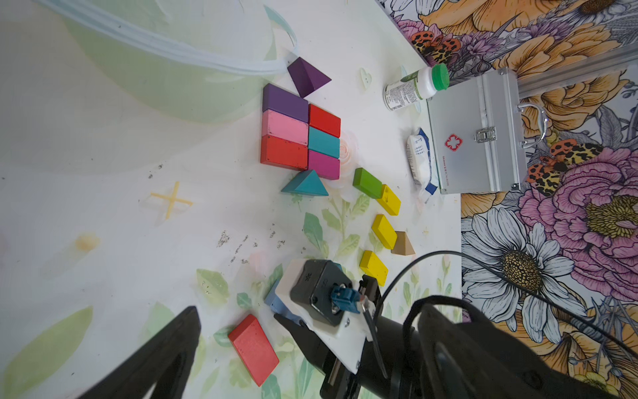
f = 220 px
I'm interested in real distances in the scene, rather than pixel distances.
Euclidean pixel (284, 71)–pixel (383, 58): 270 millimeters
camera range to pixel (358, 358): 187 millimeters
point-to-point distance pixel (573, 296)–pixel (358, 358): 738 millimeters
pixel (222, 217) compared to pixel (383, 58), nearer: Pixel (222, 217)
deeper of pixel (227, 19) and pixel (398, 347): Pixel (227, 19)
